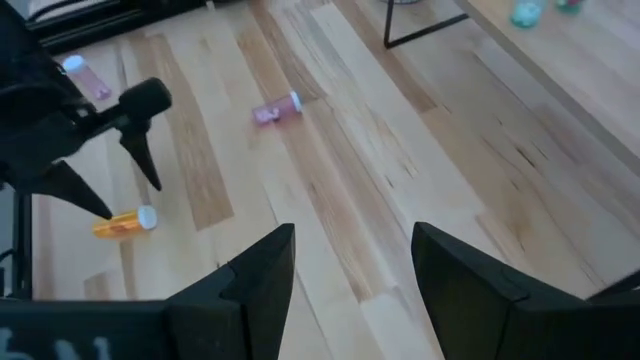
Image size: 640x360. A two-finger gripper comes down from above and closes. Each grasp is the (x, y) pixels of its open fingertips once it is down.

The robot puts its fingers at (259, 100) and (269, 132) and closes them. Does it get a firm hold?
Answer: Yes

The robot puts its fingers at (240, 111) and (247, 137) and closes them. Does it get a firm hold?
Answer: No

